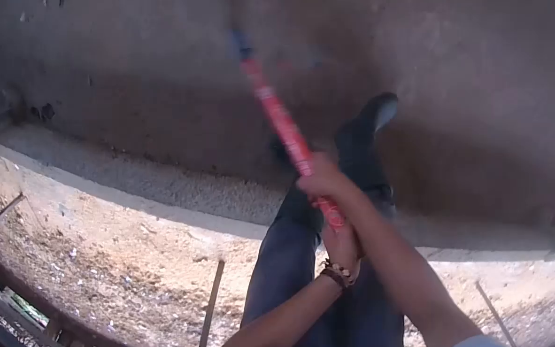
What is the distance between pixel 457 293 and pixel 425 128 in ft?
3.559

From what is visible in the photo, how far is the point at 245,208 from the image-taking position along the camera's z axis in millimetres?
1006

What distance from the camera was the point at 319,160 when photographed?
51.1 centimetres

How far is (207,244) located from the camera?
1303 mm

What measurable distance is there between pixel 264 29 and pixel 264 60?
0.380ft

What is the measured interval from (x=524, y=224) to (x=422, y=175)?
73.6cm

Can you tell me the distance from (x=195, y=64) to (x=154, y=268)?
1058 millimetres

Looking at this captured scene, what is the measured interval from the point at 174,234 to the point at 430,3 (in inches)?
56.52

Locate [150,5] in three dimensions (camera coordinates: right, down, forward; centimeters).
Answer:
(-50.8, -60.6, 87.8)

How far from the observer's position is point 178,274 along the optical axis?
4.600 ft

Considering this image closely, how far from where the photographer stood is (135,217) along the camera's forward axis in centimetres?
129.6

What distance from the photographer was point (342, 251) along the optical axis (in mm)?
442

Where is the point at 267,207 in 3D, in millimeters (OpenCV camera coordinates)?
(-38, 121, 1023)

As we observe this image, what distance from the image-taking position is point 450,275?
51.03 inches

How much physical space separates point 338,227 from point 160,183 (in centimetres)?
77.2

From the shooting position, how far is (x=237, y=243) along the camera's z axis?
1.291 m

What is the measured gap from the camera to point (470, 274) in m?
1.293

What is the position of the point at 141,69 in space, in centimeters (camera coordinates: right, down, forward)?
(-55.3, -39.0, 99.3)
